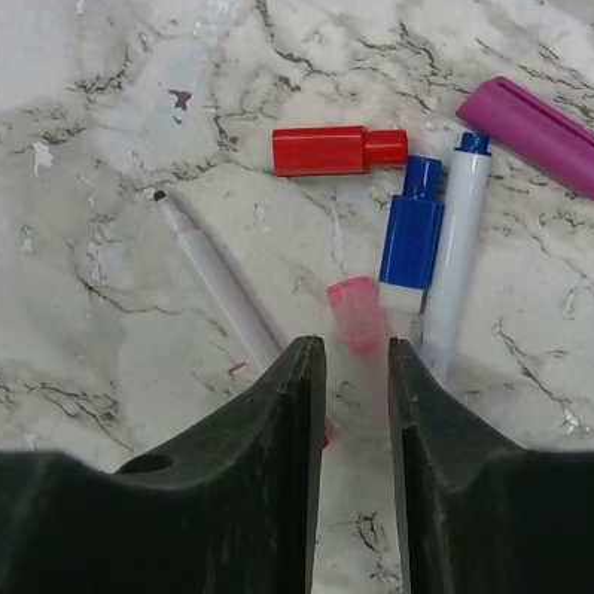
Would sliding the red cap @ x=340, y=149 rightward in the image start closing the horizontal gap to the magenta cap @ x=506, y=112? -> Yes.
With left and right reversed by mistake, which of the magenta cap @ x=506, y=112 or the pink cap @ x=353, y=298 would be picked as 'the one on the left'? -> The magenta cap.
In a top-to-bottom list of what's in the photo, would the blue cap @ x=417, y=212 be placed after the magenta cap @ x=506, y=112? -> Yes.
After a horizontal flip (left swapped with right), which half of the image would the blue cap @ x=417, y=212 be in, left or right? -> Left.
